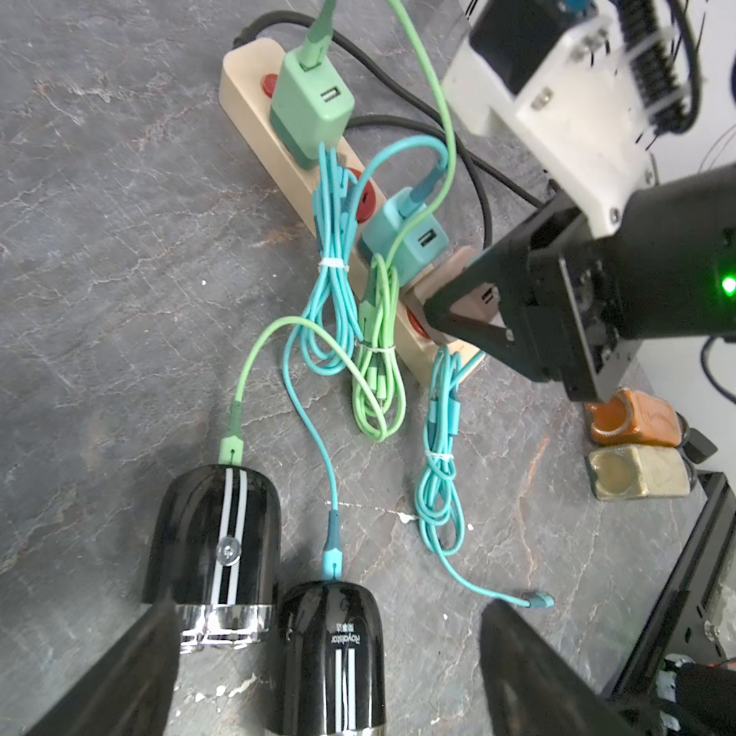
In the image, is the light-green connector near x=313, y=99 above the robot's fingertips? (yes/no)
Yes
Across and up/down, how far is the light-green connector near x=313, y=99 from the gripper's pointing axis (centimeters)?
Left: 1.0 centimeters; up: 11.1 centimeters
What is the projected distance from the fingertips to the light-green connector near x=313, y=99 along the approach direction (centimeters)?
19.3 centimeters
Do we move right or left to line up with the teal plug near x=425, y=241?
Right
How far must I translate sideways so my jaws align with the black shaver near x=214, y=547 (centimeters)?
Left: 4.9 centimeters
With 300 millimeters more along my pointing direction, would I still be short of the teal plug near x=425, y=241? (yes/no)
No
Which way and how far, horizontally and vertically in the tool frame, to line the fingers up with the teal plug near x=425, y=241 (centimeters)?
Right: 5.2 centimeters; up: 4.6 centimeters
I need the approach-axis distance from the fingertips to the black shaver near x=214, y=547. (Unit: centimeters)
6.2 centimeters
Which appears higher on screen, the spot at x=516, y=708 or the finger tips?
The finger tips
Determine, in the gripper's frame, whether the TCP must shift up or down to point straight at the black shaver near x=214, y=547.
Down
